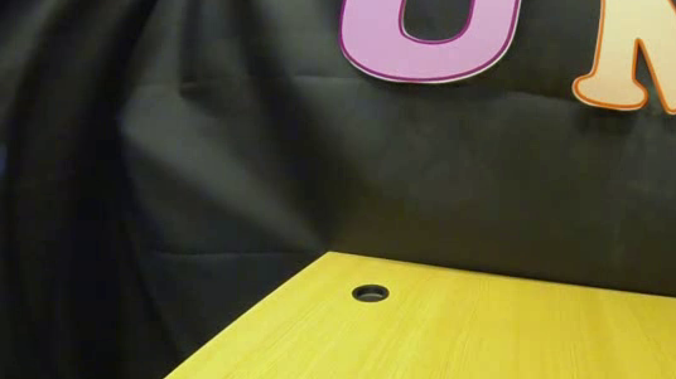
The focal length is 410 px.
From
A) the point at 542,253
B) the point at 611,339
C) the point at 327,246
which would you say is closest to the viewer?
the point at 611,339

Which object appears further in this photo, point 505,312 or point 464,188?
point 464,188

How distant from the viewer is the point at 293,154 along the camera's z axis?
632 millimetres

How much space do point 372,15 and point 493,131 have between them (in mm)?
269

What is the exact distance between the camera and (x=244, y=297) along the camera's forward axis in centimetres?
70.0

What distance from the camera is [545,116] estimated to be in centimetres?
50.0

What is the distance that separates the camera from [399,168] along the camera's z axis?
584mm

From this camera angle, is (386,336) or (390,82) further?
(390,82)

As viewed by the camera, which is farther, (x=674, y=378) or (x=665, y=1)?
(x=665, y=1)

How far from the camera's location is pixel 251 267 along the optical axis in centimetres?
68.4

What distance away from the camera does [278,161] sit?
0.642 metres

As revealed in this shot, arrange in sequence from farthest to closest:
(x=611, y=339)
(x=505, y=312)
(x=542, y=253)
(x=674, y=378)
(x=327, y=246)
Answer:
(x=327, y=246)
(x=542, y=253)
(x=505, y=312)
(x=611, y=339)
(x=674, y=378)

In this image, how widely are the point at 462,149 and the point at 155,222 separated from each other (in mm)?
557

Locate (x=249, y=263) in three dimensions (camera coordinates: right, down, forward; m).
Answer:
(-0.159, 0.134, 0.684)

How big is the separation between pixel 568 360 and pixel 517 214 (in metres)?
0.265

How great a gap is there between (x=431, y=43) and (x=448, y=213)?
28.5 centimetres

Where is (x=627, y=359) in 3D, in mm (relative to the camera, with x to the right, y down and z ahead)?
(310, 209, 319)

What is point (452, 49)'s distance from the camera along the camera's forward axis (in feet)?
1.722

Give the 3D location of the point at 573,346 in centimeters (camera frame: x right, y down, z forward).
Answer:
(25.5, 19.7, 35.8)

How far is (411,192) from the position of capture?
23.07 inches

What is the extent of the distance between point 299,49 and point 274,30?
0.065 metres

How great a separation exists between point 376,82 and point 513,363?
456mm

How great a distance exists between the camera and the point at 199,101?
65.8 cm
